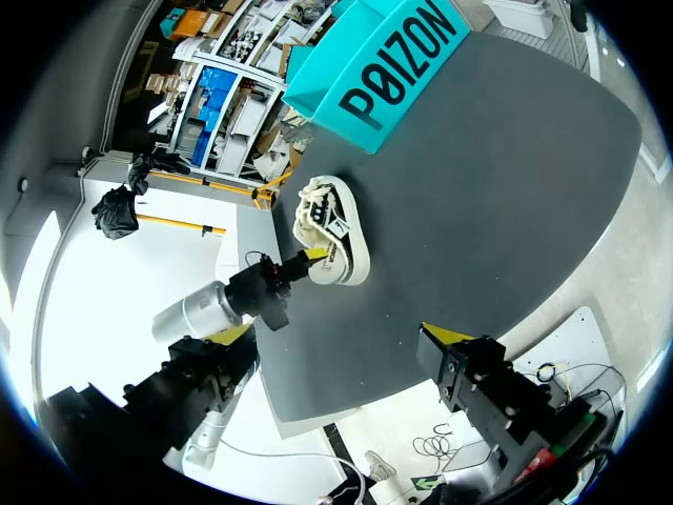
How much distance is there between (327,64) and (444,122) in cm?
38.3

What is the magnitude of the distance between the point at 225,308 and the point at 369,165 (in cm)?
38.0

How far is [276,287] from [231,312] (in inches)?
3.57

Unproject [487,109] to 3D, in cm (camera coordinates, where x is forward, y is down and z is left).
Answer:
(23.3, -21.8, -22.9)

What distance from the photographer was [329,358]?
0.44 m

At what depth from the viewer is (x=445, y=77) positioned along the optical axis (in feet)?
0.94

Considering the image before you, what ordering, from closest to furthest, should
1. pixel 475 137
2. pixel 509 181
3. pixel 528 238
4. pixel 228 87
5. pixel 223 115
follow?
pixel 528 238 → pixel 509 181 → pixel 475 137 → pixel 228 87 → pixel 223 115

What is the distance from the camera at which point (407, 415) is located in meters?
0.99

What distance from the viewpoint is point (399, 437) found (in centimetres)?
97.9

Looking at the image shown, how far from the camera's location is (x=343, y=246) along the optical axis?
38.2 cm

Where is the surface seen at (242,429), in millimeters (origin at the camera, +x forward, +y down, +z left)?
(1005, 1194, 647)

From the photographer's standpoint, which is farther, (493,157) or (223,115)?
(223,115)

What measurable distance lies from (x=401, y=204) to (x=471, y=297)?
18.7cm

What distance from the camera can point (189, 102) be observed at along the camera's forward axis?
156.1 centimetres

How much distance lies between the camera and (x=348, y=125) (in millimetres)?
346

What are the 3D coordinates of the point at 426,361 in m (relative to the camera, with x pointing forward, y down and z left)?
(0.096, 0.056, -0.044)

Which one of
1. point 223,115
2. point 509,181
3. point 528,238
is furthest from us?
point 223,115

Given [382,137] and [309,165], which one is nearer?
[382,137]

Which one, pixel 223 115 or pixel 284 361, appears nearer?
pixel 284 361

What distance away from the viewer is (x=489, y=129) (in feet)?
0.77

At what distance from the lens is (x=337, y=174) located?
1.652ft

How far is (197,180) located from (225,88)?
0.94 meters

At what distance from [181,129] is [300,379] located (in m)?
2.73
